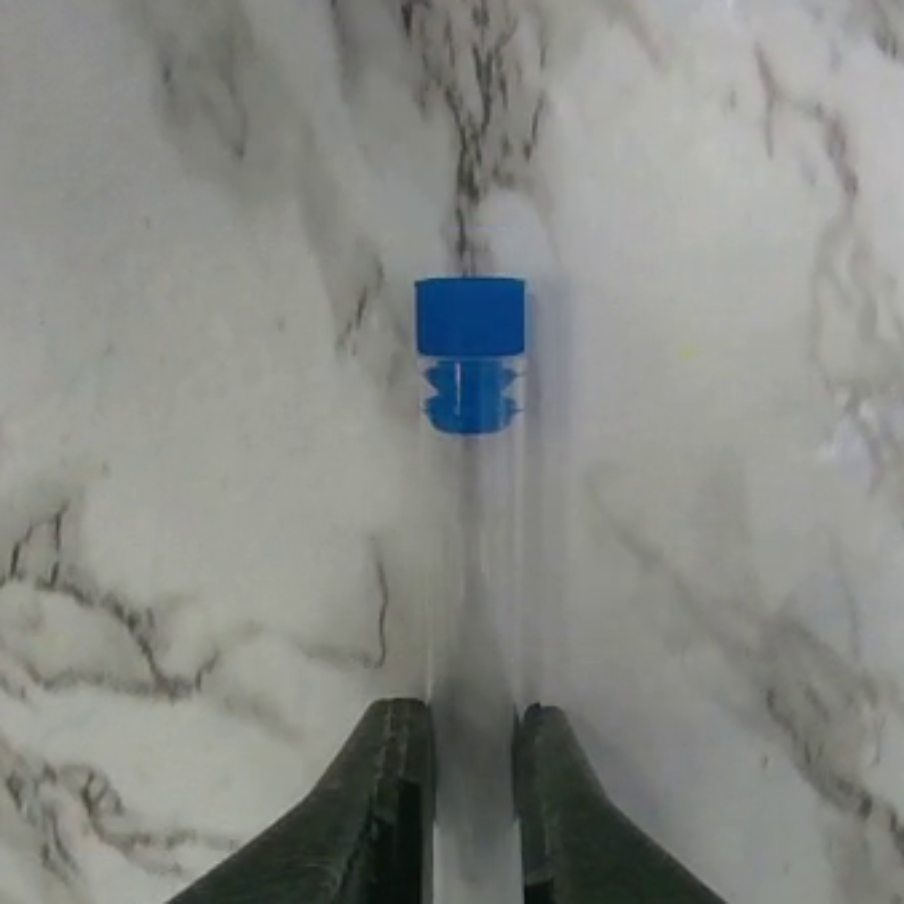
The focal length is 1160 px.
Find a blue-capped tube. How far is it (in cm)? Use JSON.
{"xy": [469, 306], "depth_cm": 13.6}
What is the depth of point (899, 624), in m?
0.145
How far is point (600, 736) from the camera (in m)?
0.153
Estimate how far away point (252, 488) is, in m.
0.151
